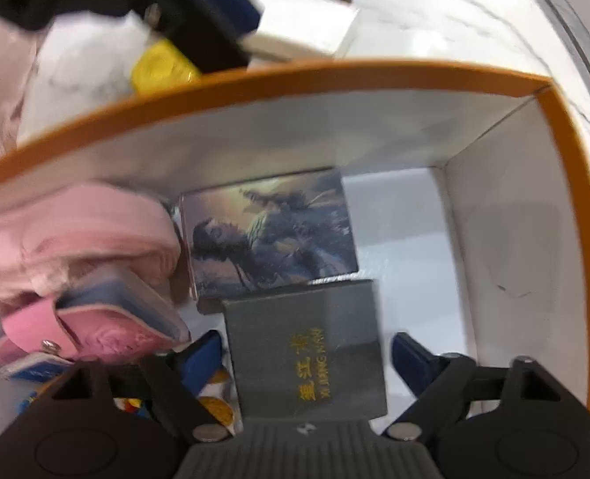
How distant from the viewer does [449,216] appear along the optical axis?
19.6 centimetres

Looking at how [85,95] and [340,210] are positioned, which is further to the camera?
[85,95]

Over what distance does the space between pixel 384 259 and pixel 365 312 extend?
0.072 meters

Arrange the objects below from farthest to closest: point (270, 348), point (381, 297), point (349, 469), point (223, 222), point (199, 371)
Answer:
point (381, 297) → point (223, 222) → point (270, 348) → point (199, 371) → point (349, 469)

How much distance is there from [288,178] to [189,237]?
5.9cm

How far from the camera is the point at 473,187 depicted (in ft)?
0.581

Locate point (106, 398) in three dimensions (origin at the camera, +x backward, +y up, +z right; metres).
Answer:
(-0.061, -0.036, -0.044)

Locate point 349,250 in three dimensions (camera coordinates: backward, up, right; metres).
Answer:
(-0.164, -0.006, 0.027)

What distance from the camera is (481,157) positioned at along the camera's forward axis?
0.164 meters

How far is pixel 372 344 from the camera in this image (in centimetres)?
12.4

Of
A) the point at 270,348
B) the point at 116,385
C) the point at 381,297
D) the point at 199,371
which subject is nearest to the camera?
the point at 116,385

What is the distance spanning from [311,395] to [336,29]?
0.690ft

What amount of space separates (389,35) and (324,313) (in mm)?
223

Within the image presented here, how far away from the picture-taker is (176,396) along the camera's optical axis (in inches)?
2.62

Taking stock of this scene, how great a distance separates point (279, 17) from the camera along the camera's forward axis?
18.8cm

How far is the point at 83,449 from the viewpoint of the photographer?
4.3 centimetres

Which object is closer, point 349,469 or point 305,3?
point 349,469

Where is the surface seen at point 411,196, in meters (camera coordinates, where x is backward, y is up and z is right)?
(-0.196, 0.027, 0.072)

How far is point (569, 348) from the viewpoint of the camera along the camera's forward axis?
0.374 ft

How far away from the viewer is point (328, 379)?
0.121 metres

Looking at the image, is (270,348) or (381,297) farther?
(381,297)

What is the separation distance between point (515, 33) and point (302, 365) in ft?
1.192

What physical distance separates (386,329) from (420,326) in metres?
0.022
